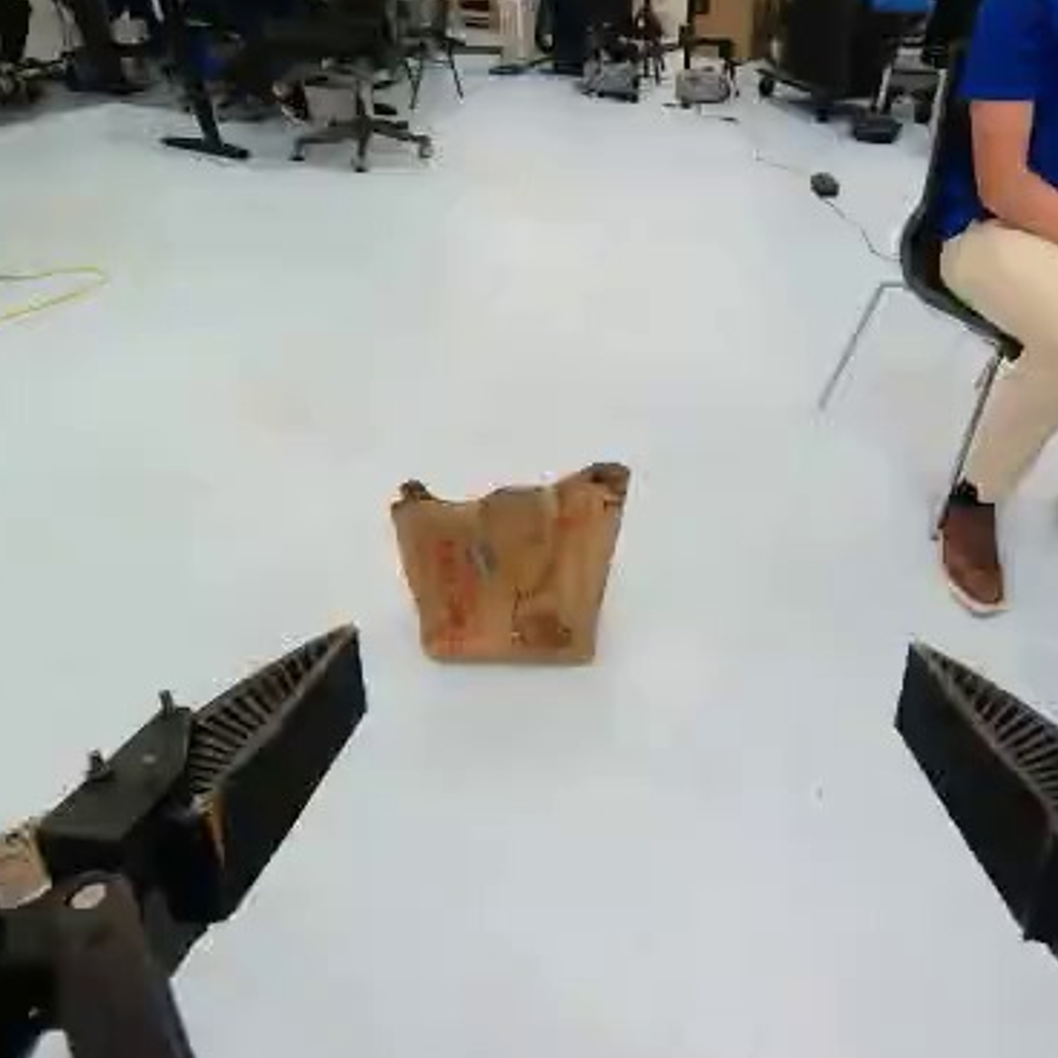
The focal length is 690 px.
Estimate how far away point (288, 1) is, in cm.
273.0
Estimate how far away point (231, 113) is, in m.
3.773
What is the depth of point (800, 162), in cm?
337.3
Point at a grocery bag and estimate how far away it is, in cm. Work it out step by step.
Location: (513, 573)
Opposite edges: (401, 564), (610, 564)
Apparent size = 610 - 401 = 209 px
Actual size: about 30.7 cm
Depth = focal length * actual size / apparent size = 690 * 30.7 / 209 = 101.4 cm
